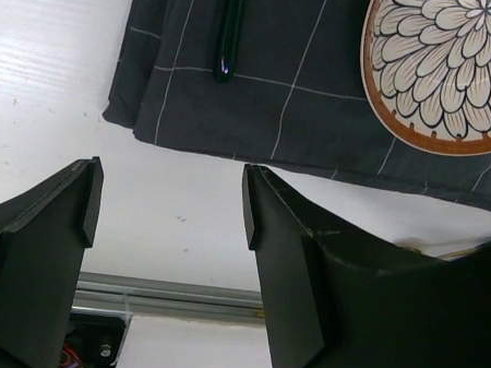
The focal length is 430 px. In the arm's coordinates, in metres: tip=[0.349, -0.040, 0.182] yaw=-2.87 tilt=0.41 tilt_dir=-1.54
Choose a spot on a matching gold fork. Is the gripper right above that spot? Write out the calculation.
Matching gold fork: at (236, 1)
Where the gripper would land: (155, 37)
Error right in the picture ≈ 0.054 m
Error up in the picture ≈ 0.025 m
Picture right, in the arm's axes = (cos(yaw), sin(yaw)) = (cos(-2.87), sin(-2.87)) = (-0.963, -0.268)
Picture up, in the arm's axes = (-sin(yaw), cos(yaw)) = (0.268, -0.963)
Move = error right × picture right + error up × picture up = 0.054 × (-0.963, -0.268) + 0.025 × (0.268, -0.963) = (-0.045, -0.039) m
Goal = tip + move = (0.349, -0.040) + (-0.045, -0.039) = (0.304, -0.079) m
Length of the move = √((-0.045)² + (-0.039)²) = 0.060 m
Lined up (within 0.02 m)? 0.060 ≥ 0.02, so no
